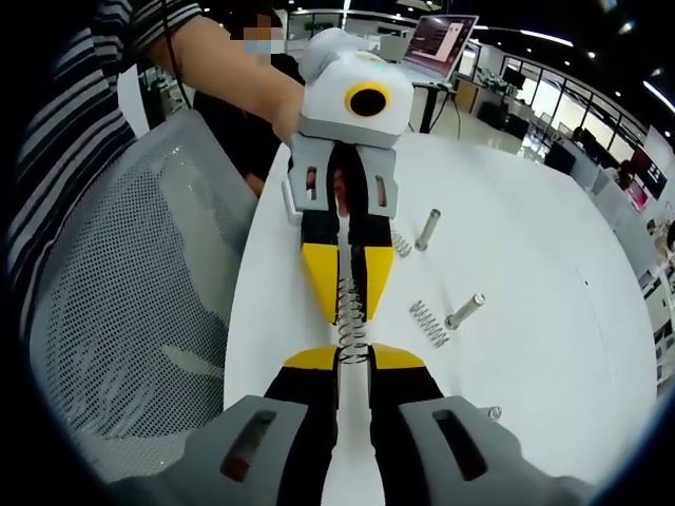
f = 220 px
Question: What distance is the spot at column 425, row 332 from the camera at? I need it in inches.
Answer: 7.8

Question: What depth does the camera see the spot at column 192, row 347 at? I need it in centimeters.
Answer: 16.7

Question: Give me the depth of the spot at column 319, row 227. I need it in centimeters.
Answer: 13.6

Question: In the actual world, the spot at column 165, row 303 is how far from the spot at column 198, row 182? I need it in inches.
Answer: 5.5

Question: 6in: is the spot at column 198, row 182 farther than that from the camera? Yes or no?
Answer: yes

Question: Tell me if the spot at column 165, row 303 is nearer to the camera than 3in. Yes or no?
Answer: no

